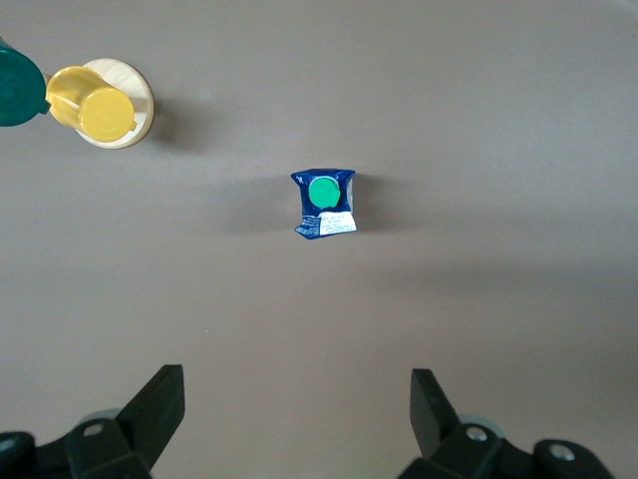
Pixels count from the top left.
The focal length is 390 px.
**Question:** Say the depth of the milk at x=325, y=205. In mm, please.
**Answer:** about 407 millimeters

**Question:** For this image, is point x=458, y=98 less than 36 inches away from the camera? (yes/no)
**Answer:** yes

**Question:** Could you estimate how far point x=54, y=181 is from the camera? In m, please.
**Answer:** about 0.616 meters

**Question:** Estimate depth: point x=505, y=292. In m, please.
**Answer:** about 0.623 meters

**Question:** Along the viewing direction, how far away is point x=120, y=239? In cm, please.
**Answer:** about 62.9 centimeters

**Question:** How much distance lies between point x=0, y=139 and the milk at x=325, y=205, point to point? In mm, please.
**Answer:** about 565 millimeters

